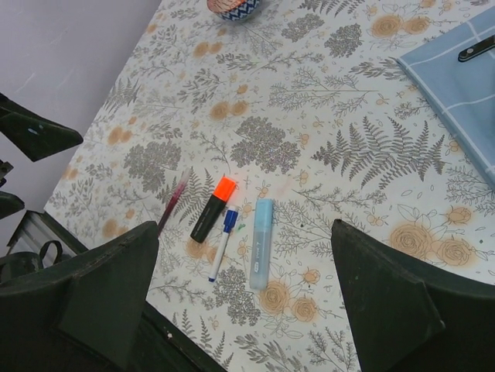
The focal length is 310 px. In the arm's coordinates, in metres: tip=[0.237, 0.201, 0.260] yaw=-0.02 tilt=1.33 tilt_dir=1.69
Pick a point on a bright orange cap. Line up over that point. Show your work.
Bright orange cap: pixel (224, 190)
Going straight down, the gripper lands at: (349, 285)
Offset right in the picture ≈ -0.160 m
Offset up in the picture ≈ 0.142 m
Picture right, in the arm's axes = (cos(yaw), sin(yaw)) = (cos(-0.02), sin(-0.02)) = (1.000, -0.020)
Picture up, in the arm's axes = (-sin(yaw), cos(yaw)) = (0.020, 1.000)
Move = offset right × picture right + offset up × picture up = -0.160 × (1.000, -0.020) + 0.142 × (0.020, 1.000) = (-0.157, 0.145) m
Target = tip + move = (0.237, 0.201) + (-0.157, 0.145) = (0.080, 0.346) m
Length of the move = √((-0.157)² + 0.145²) = 0.214 m
Already lined up (within 0.02 m)? 0.214 ≥ 0.02, so no
